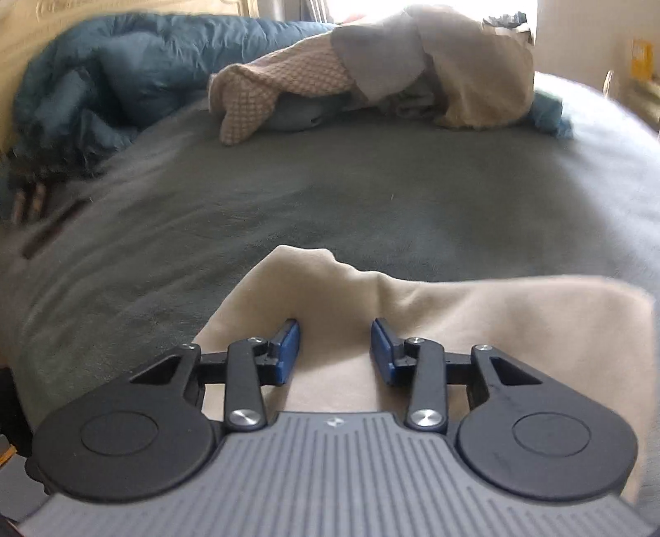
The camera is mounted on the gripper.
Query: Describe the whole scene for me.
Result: A dark gripper with two blue-tipped fingers is at the bottom of the frame, in front of a beige cloth on a grey-covered bed. Further back there's a heap of beige, grey and patterned fabric, with a puffy blue cover to the left. Bright light comes in from a window behind.
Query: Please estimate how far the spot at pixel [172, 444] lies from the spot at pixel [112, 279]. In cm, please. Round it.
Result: 30cm.
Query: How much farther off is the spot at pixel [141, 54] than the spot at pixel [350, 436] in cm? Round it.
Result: 53cm.
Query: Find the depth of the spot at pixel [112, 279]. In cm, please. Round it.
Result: 27cm.
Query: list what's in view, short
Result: gripper, beige cloth, grey bed cover, puffy blue cover, heap of mixed fabrics, window
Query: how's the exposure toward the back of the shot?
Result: The window area at the top is blown out to white, while the rest is reasonably exposed.
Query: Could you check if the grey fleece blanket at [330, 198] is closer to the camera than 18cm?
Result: No.
